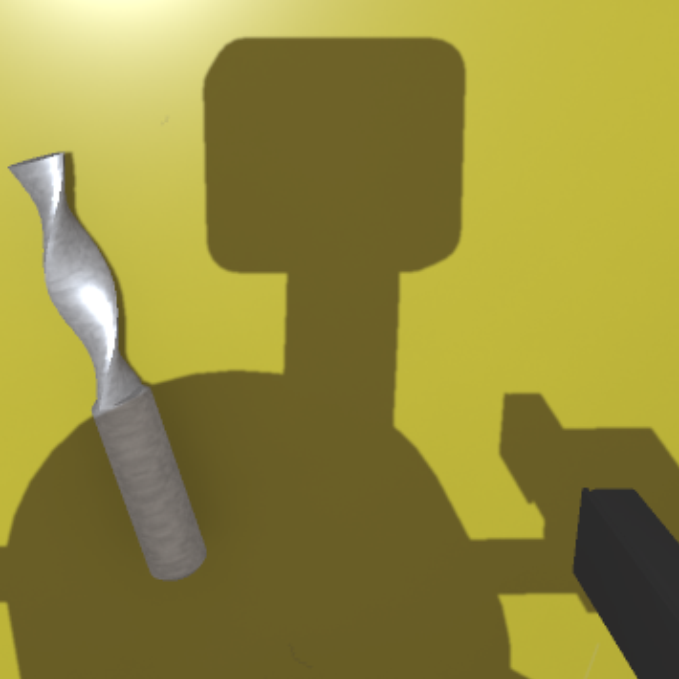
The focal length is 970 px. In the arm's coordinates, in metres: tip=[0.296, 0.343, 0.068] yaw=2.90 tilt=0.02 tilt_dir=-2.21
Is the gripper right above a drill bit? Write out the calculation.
Drill bit: pixel (119, 385)
Where the gripper would land: (147, 344)
Offset right in the image ≈ -0.005 m
Offset up in the image ≈ -0.004 m
Image right, in the arm's axes = (cos(yaw), sin(yaw)) = (cos(2.90), sin(2.90)) = (-0.971, 0.239)
Image up, in the arm's axes = (-sin(yaw), cos(yaw)) = (-0.239, -0.971)
Move = offset right × image right + offset up × image up = -0.005 × (-0.971, 0.239) + (-0.004) × (-0.239, -0.971) = (0.006, 0.003) m
Goal = tip + move = (0.296, 0.343) + (0.006, 0.003) = (0.302, 0.346) m
Distance to move = √(0.006² + 0.003²) = 0.007 m
Lined up (within 0.02 m)? 0.007 < 0.02, so yes
